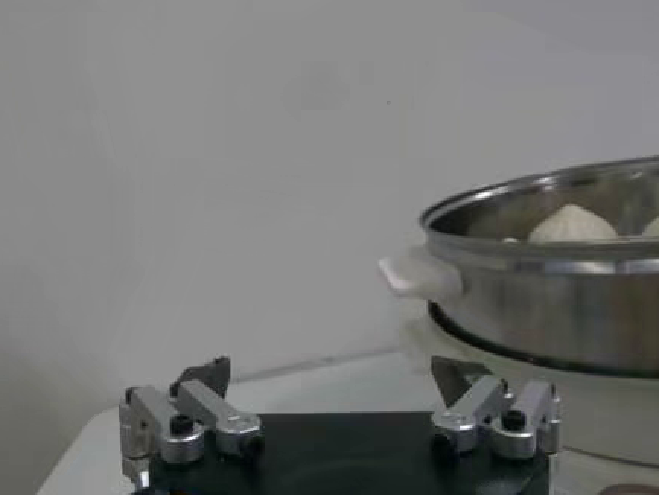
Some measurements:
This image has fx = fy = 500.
Relative to the camera, the steamer wall at <606, 306> sits at a depth of 10.0 in.
Relative to the camera, the spot at pixel <19, 247> sits at a depth of 24.2 in.
Relative to the camera, the spot at pixel <201, 284> sits at a depth of 25.4 in.
Relative to the camera, the spot at pixel <343, 331> sits at a depth of 26.5 in.
Relative to the camera, the spot at pixel <64, 165> sits at a depth of 23.6 in.
Relative to the camera, the spot at pixel <340, 393> sits at a depth of 23.4 in.
